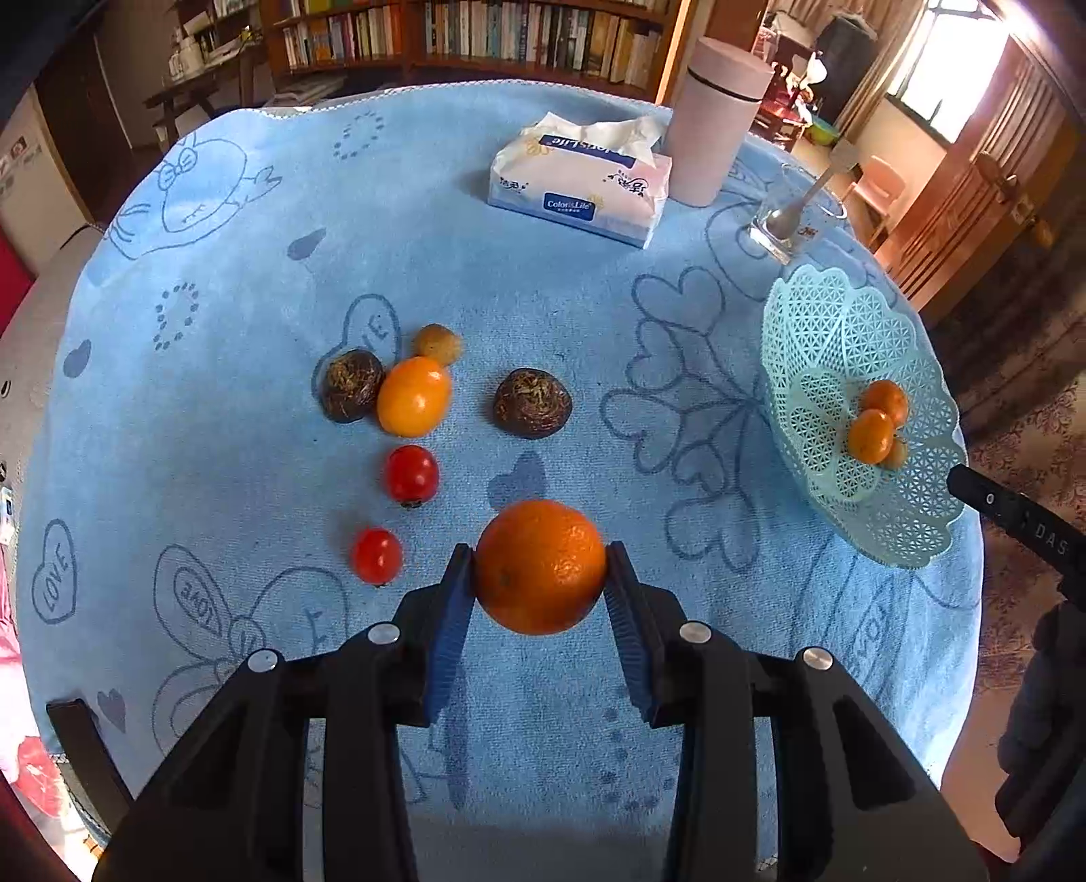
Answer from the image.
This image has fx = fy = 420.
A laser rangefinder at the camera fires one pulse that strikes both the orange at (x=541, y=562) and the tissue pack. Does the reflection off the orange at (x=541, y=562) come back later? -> No
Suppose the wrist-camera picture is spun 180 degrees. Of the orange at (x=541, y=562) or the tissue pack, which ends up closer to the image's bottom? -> The tissue pack
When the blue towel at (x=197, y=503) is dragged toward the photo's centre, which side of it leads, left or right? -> Right
